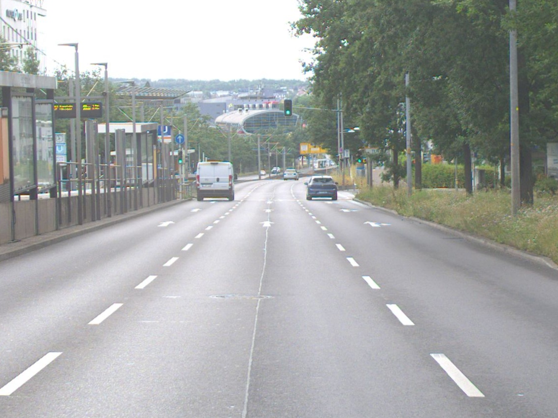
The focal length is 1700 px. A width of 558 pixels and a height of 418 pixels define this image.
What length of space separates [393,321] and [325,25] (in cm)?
5550

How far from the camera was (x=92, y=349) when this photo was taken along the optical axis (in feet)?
49.6

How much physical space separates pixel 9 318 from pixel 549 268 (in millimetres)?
11924

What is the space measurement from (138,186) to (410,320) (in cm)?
4346

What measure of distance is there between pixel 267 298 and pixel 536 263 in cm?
933

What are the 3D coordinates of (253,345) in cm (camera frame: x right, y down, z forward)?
(-23, 125, 1570)

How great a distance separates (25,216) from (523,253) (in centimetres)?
1049

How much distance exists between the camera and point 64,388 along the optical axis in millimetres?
12378

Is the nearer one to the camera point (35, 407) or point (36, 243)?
point (35, 407)

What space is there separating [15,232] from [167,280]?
31.6ft

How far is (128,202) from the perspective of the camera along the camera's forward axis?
58072mm

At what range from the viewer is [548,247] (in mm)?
31790

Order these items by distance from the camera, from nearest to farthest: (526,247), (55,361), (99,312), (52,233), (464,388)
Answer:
(464,388), (55,361), (99,312), (526,247), (52,233)

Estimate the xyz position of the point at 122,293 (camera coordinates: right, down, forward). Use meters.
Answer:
(-2.03, 1.10, 22.11)

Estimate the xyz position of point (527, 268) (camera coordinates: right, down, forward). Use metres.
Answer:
(4.10, 0.98, 28.08)

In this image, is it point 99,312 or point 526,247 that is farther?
point 526,247

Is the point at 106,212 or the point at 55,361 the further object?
the point at 106,212

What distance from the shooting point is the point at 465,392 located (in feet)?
40.1

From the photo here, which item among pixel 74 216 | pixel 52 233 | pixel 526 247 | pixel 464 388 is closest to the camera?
pixel 464 388

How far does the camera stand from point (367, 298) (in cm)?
2153

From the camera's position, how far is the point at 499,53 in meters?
41.6

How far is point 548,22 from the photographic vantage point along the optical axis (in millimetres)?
31018

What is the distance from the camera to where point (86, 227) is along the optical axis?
42.6 metres
